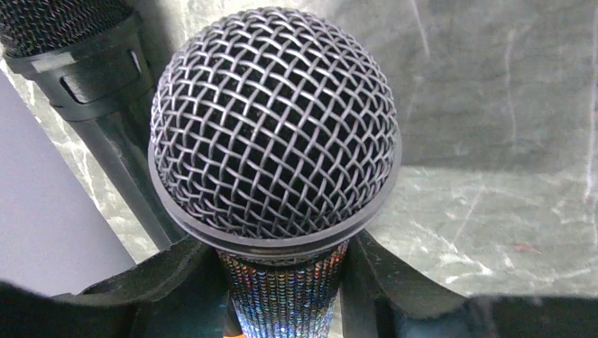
Q1. does the surface at [104, 47] sit further than 0.3 metres away from the lens
(Y/N)
A1. N

Q2. Which one is farther, camera-wise: the surface at [253, 275] or the surface at [79, 12]?
A2. surface at [79, 12]

Q3. If I'm looking through this camera, how far away is the surface at [438, 214]? Answer in meters. Just the number.
A3. 0.170

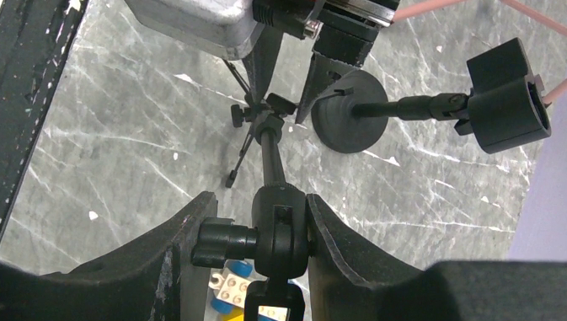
Q4. does the surface at [103, 147] sit further than 0.7 metres away from the lens
(Y/N)
A4. N

Q5. Which one is farther, camera-wise: the round-base stand at [349, 111] or the surface at [550, 234]?
A5. surface at [550, 234]

Q6. If I'm looking through this camera, how far away is the surface at [422, 185]? Answer in meters. Just the number.
A6. 0.545

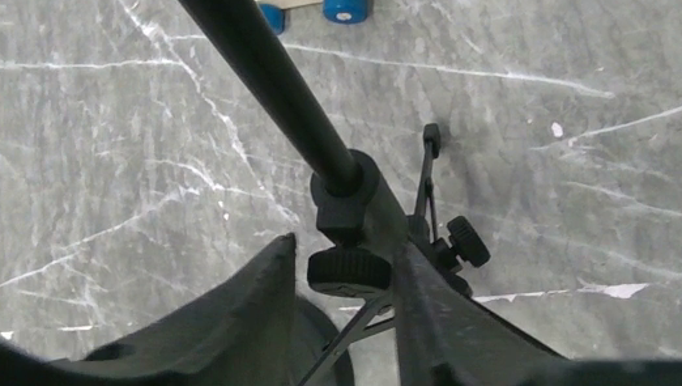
Q7. does the surface at [35, 46] sit further than 0.2 metres away from the lens
(Y/N)
A7. Y

Q8. Which one is farther, camera-wise: the hub knob at [339, 267] or the tabletop at [666, 130]?
A8. tabletop

Q9. If I'm looking through this camera, how far away is the surface at [389, 172]? Answer in meters. Just the number.
A9. 0.341

